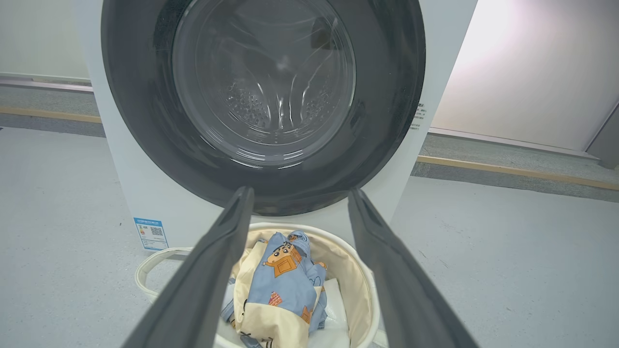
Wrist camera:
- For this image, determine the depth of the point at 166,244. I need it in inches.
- 23.7 in or so.
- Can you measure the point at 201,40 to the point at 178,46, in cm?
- Straight line: 3.8 cm.
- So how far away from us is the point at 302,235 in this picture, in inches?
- About 19.2 in.
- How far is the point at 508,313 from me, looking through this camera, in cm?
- Around 62.9 cm.
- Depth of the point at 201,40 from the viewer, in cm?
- Maybe 37.7 cm.
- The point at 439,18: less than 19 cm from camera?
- Nope.
